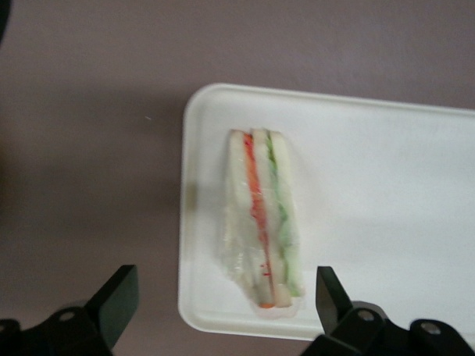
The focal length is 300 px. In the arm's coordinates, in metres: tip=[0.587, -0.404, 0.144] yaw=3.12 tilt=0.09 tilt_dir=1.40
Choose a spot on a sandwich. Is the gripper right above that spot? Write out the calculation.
Sandwich: pixel (262, 215)
Going straight down, the gripper lands at: (237, 213)
Offset right in the picture ≈ 0.019 m
Offset up in the picture ≈ 0.000 m
Picture right, in the arm's axes = (cos(yaw), sin(yaw)) = (cos(3.12), sin(3.12)) = (-1.000, 0.022)
Picture up, in the arm's axes = (-sin(yaw), cos(yaw)) = (-0.022, -1.000)
Move = offset right × picture right + offset up × picture up = 0.019 × (-1.000, 0.022) + 0.000 × (-0.022, -1.000) = (-0.019, 0.000) m
Target = tip + move = (0.587, -0.404) + (-0.019, 0.000) = (0.568, -0.404) m
Length of the move = √((-0.019)² + 0.000²) = 0.019 m
Lined up (within 0.02 m)? 0.019 < 0.02, so yes
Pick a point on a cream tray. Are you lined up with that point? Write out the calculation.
Cream tray: pixel (391, 208)
Going straight down, the gripper lands at: (237, 213)
Offset right in the picture ≈ 0.149 m
Offset up in the picture ≈ -0.021 m
Picture right, in the arm's axes = (cos(yaw), sin(yaw)) = (cos(3.12), sin(3.12)) = (-1.000, 0.022)
Picture up, in the arm's axes = (-sin(yaw), cos(yaw)) = (-0.022, -1.000)
Move = offset right × picture right + offset up × picture up = 0.149 × (-1.000, 0.022) + (-0.021) × (-0.022, -1.000) = (-0.149, 0.024) m
Target = tip + move = (0.587, -0.404) + (-0.149, 0.024) = (0.438, -0.380) m
Length of the move = √((-0.149)² + 0.024²) = 0.151 m
Lined up (within 0.02 m)? 0.151 ≥ 0.02, so no
